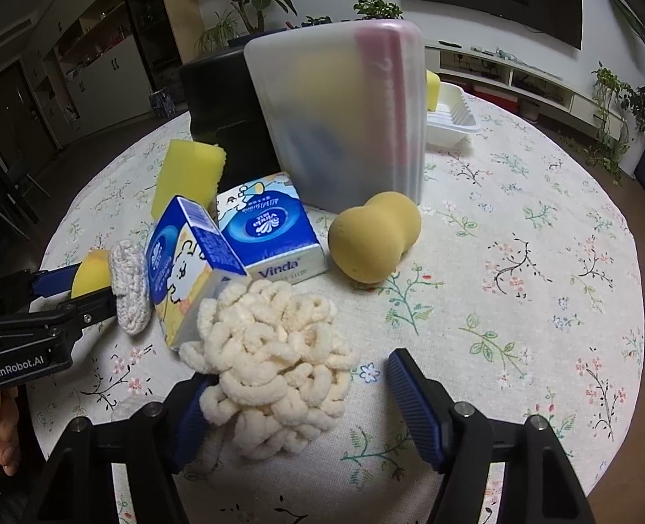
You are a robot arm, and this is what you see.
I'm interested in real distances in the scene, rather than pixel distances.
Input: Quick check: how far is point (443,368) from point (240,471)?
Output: 0.10 m.
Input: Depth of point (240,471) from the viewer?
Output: 0.09 m.
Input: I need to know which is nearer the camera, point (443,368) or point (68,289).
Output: Point (443,368).
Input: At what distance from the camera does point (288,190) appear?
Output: 0.17 m.
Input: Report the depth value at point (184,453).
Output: 0.06 m.
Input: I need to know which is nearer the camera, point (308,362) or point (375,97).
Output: Point (308,362).
